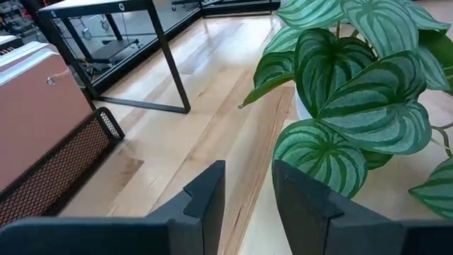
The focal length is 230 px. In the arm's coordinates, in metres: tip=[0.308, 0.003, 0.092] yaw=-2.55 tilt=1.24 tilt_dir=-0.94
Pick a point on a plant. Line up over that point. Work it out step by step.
Plant: pixel (362, 78)
Going straight down, the gripper lands: below the image
Offset right in the image ≈ 0.072 m
Offset up in the image ≈ 0.052 m
Image right, in the arm's axes = (cos(yaw), sin(yaw)) = (cos(-2.55), sin(-2.55)) = (-0.830, -0.558)
Image up, in the arm's axes = (-sin(yaw), cos(yaw)) = (0.558, -0.830)
Move = offset right · image right + offset up · image up = 0.072 · (-0.830, -0.558) + 0.052 · (0.558, -0.830) = (-0.031, -0.083) m
Goal = tip + move = (0.308, 0.003) + (-0.031, -0.083) = (0.277, -0.080) m
Distance to move = √((-0.031)² + (-0.083)²) = 0.089 m
Lined up before the move (within 0.02 m)? 0.089 ≥ 0.02, so no
